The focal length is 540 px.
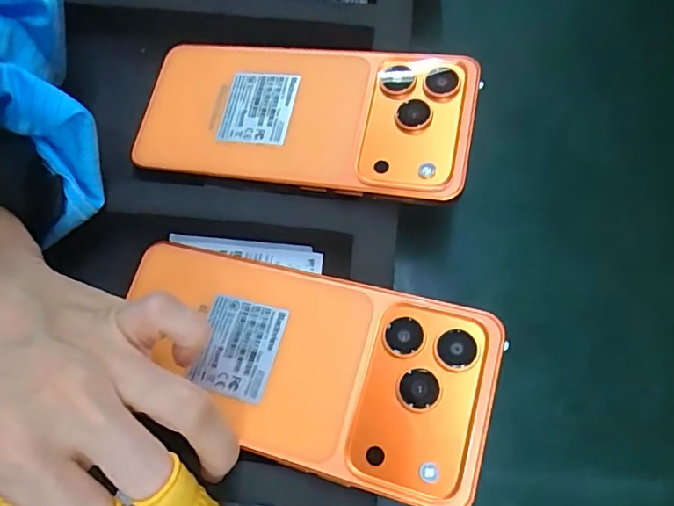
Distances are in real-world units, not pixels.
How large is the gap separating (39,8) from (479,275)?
0.23 metres

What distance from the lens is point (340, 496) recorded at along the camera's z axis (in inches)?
8.33

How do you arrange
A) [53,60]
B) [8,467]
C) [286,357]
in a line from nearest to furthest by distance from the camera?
[8,467]
[286,357]
[53,60]

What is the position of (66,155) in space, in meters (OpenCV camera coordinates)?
(-0.118, -0.043, 0.234)

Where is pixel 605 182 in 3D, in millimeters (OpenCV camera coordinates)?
(145, -38, 296)

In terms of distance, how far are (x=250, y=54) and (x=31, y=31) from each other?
3.94 inches

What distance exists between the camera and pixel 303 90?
271 mm

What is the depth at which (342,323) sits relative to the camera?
8.90 inches

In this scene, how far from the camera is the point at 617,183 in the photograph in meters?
0.30

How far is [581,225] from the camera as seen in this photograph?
0.28 metres

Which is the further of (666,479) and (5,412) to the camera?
(666,479)

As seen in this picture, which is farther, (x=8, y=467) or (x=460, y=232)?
(x=460, y=232)

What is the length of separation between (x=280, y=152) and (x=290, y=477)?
144mm

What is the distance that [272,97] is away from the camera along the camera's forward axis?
0.27 meters

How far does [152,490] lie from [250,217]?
0.12 m

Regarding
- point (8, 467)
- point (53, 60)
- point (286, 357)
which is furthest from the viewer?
point (53, 60)

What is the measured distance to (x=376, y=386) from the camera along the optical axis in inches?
8.32

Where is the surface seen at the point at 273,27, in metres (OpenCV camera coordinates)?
(-0.034, -0.119, 0.287)

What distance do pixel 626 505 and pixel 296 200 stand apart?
195 millimetres

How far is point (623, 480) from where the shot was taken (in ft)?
0.78

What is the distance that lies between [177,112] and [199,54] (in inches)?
1.43

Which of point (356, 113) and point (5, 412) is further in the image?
point (356, 113)

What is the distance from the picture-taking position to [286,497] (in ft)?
0.69
